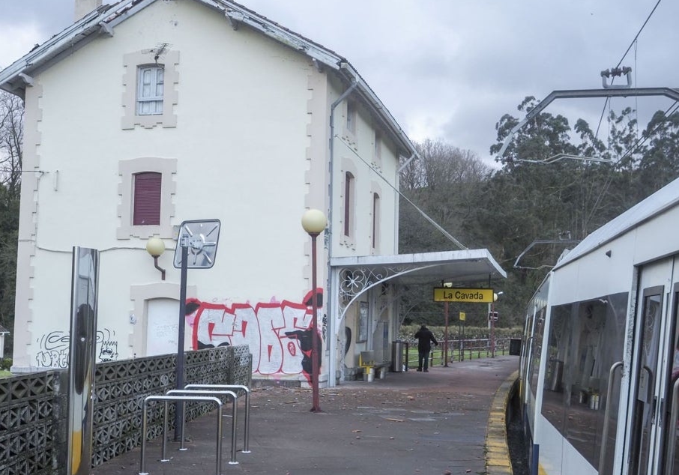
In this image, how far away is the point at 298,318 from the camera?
67.7 feet

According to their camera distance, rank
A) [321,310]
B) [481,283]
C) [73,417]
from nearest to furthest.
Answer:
[73,417] → [321,310] → [481,283]

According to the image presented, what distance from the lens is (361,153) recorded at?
24530 mm

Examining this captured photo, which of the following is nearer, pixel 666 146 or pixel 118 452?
pixel 118 452

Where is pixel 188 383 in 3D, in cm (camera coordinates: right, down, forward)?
(-206, 200, 1256)

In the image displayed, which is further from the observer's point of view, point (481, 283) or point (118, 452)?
point (481, 283)

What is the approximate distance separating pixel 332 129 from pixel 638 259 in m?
16.8

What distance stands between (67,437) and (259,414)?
8.06 metres

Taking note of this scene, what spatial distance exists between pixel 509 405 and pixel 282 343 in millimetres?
5436

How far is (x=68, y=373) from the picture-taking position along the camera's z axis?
7.31 m

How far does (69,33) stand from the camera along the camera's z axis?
21.9 metres

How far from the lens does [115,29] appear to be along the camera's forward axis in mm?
22204

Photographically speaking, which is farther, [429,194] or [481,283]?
[429,194]

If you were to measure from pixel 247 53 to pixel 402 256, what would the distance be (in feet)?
19.6

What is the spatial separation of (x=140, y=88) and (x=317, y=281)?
6.42 m

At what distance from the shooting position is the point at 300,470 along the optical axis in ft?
30.7

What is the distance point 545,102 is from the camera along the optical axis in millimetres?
11855

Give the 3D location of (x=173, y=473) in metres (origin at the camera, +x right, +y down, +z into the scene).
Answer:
(-1.62, 2.30, 8.98)

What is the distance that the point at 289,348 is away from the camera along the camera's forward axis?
2056cm

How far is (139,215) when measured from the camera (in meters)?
21.9

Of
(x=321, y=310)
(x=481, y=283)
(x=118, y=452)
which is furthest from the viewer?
(x=481, y=283)

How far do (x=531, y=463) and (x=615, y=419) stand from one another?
200 inches

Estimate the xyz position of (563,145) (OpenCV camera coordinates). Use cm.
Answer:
(1240, -507, 5111)
